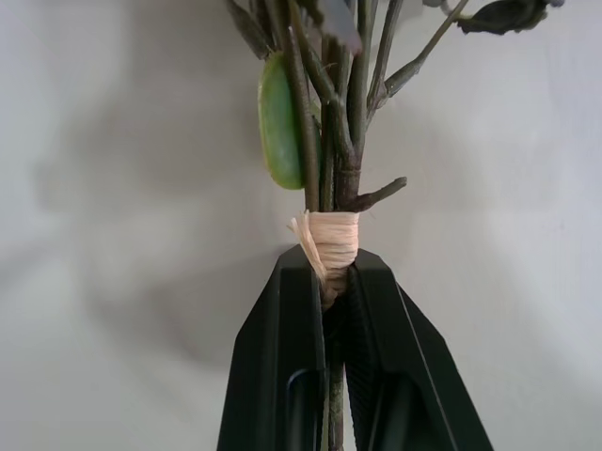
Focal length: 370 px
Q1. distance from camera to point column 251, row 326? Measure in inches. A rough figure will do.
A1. 3 inches.

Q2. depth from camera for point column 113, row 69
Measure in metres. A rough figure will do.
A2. 0.10 metres.

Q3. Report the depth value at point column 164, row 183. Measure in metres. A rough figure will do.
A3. 0.10 metres.

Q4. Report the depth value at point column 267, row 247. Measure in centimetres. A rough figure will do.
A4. 10 centimetres.

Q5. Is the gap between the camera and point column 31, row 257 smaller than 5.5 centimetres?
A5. No.

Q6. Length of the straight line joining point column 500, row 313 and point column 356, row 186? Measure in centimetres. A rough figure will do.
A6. 6 centimetres.

